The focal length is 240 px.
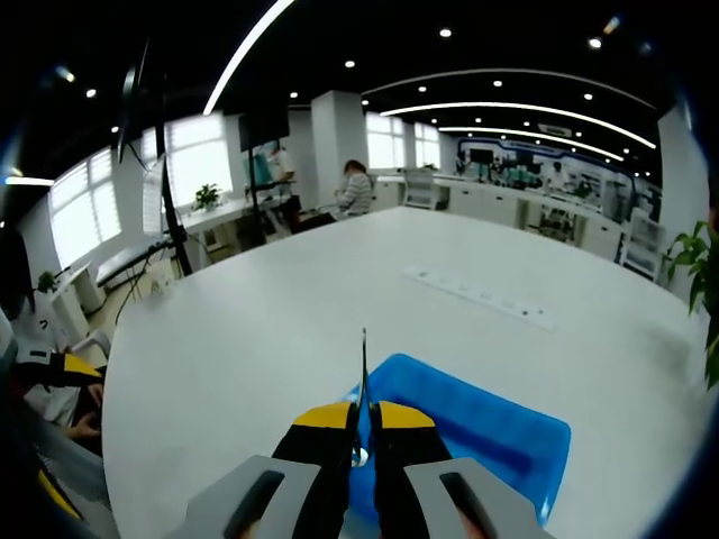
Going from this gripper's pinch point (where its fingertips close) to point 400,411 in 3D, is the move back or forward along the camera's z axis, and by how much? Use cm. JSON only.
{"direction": "back", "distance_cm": 3.5}

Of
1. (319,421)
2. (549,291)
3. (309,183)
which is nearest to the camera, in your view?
(319,421)

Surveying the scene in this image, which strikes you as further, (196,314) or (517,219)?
(517,219)

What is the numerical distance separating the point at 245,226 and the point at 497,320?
2.574 meters

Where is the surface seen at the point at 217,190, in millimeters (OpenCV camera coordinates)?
(-1800, -1225, 2380)

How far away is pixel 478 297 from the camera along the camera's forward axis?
35.2 centimetres

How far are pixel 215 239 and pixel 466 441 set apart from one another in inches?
153.64

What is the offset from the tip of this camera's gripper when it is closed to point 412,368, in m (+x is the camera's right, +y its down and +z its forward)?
(0.037, 0.003, 0.057)

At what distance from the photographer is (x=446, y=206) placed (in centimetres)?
263.0

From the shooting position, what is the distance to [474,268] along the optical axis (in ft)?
1.458

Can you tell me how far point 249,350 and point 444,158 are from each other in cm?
667.2

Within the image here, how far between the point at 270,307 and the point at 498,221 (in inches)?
95.13

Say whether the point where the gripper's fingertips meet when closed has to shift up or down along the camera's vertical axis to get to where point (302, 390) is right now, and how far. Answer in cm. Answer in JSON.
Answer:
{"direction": "down", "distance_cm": 4.3}

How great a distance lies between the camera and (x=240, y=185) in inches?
144.58

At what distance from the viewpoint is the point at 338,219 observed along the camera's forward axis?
1.945 m

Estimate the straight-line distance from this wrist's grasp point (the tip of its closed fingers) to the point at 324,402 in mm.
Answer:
105

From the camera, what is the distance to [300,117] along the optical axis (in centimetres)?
368.9

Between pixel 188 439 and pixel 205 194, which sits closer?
pixel 188 439

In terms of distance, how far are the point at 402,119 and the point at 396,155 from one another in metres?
1.098

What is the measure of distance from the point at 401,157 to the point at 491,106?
2.700 meters

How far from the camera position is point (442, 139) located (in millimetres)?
5288

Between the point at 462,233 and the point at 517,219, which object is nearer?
the point at 462,233

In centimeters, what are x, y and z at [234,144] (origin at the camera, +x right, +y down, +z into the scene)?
(-231.0, -261.3, 326.0)

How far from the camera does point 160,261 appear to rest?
0.402 m

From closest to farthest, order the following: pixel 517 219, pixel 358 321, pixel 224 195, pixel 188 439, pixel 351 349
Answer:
pixel 188 439 < pixel 351 349 < pixel 358 321 < pixel 517 219 < pixel 224 195

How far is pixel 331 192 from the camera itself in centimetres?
396.4

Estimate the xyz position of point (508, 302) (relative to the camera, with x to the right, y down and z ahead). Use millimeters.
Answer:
(235, 23, 330)
